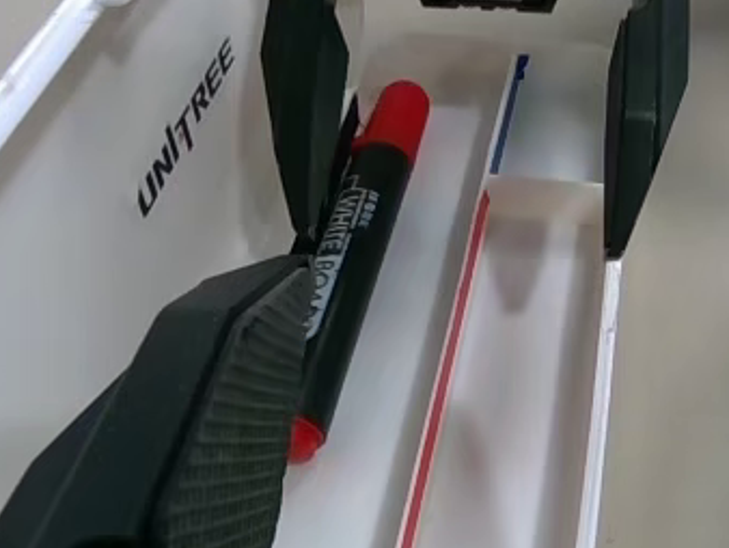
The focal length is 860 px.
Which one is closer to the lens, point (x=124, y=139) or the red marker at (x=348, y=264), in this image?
point (x=124, y=139)
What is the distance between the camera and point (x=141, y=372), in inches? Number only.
2.9
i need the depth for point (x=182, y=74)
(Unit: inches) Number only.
7.3
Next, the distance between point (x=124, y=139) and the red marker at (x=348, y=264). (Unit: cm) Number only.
6.9
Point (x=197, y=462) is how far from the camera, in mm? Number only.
68
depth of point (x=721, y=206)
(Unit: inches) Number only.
9.2
